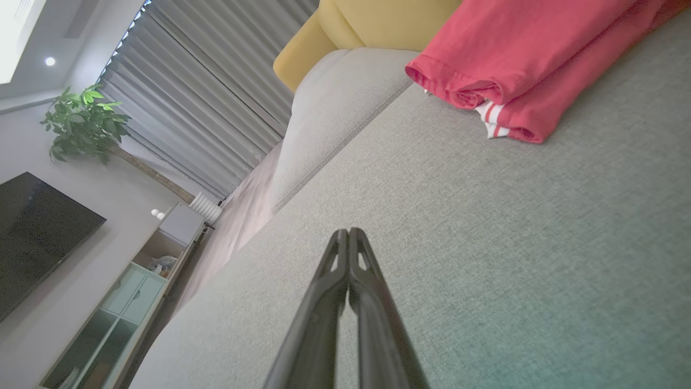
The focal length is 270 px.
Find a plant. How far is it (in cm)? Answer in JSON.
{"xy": [81, 125], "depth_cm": 254.4}
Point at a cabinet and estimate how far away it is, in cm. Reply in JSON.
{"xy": [124, 292], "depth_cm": 193.7}
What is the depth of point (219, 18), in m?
2.965
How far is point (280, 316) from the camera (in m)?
0.243
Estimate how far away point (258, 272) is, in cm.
33.7
